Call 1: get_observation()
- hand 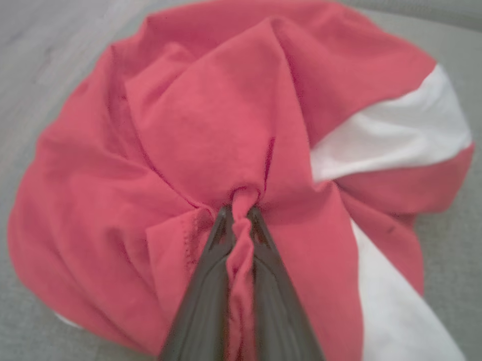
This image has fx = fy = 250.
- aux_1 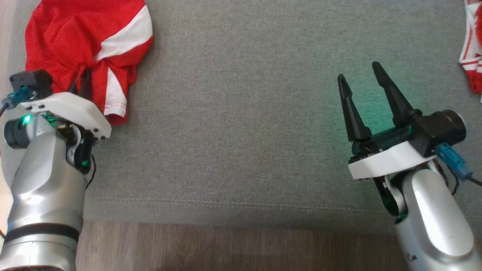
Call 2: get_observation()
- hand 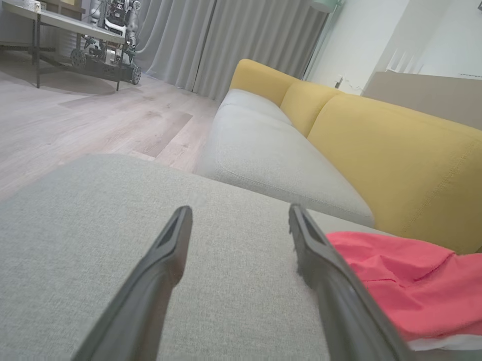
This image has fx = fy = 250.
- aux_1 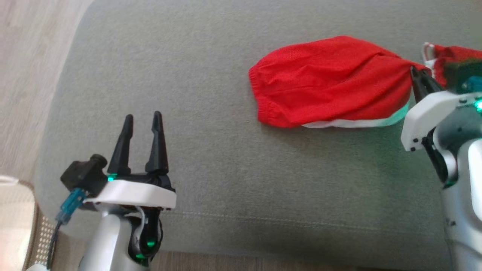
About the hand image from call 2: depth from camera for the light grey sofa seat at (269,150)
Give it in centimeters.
85 centimeters
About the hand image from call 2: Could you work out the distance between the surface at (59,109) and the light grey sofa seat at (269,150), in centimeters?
134 centimeters
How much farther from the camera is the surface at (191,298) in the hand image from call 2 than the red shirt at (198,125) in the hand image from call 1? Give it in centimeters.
15 centimeters
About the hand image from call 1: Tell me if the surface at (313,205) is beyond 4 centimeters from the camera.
yes
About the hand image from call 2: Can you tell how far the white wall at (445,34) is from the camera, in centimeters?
146 centimeters
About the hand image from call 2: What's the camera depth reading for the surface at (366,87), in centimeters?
179 centimeters
